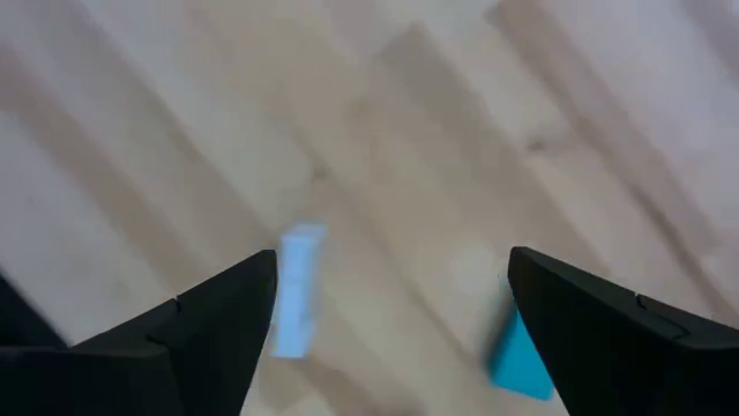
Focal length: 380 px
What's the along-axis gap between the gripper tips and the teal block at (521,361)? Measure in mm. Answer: 70 mm more.
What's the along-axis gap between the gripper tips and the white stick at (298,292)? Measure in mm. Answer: 64 mm more.
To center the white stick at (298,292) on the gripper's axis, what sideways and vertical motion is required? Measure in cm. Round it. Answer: Move 5 cm to the left and 5 cm down.
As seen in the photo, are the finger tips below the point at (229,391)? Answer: No.
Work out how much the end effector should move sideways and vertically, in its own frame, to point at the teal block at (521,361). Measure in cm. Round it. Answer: The in-plane displacement from the gripper axis to the teal block at (521,361) amounts to 7 cm to the right and 10 cm down.
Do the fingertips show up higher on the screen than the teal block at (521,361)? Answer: Yes.
